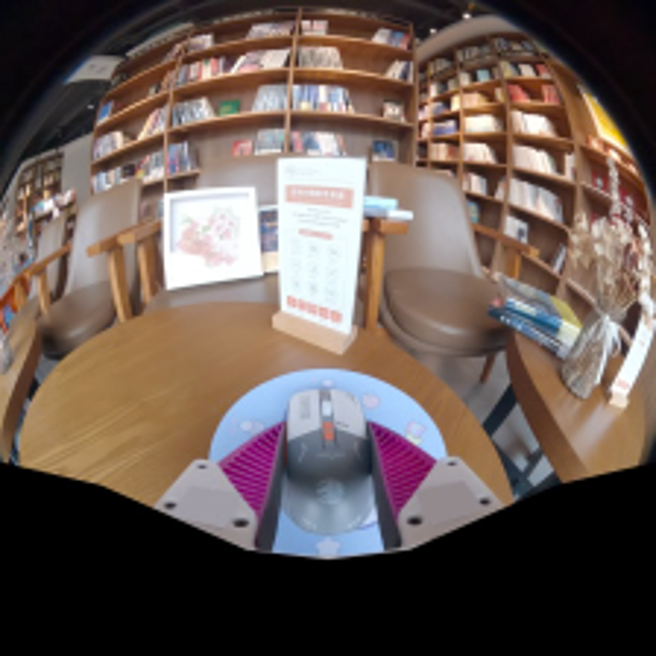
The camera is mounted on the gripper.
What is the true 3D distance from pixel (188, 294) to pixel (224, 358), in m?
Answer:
about 0.419 m
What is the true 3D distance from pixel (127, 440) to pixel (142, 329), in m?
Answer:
about 0.205 m
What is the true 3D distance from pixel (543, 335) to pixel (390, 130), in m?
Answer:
about 1.923 m
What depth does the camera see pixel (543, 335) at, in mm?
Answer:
about 327 mm
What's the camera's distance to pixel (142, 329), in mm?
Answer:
about 315 mm
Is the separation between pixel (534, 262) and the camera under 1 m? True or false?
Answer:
false
